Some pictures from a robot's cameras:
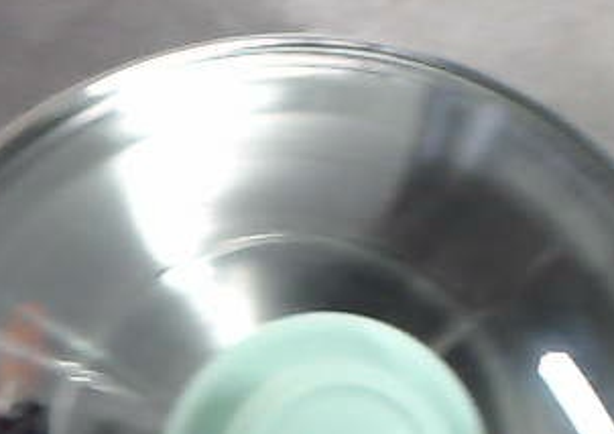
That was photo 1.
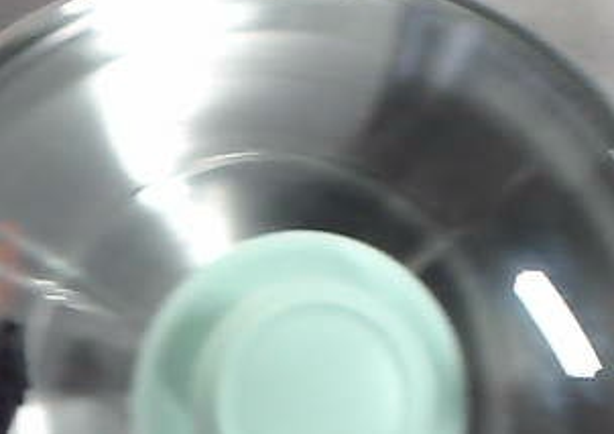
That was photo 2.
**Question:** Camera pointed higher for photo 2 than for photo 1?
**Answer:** no

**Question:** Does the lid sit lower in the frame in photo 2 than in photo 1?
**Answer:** no

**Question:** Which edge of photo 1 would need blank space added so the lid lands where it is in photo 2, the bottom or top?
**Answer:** bottom

